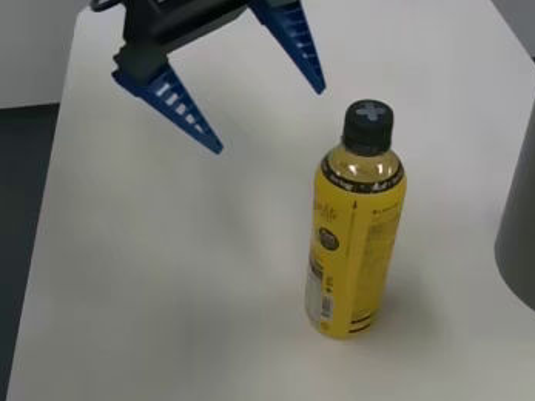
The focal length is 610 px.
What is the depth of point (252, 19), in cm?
77.3
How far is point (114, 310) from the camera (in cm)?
49.3
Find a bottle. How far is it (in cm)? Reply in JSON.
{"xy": [358, 196], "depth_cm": 37.3}
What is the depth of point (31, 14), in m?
1.616
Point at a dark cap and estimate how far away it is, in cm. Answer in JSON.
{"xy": [369, 127], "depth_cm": 35.1}
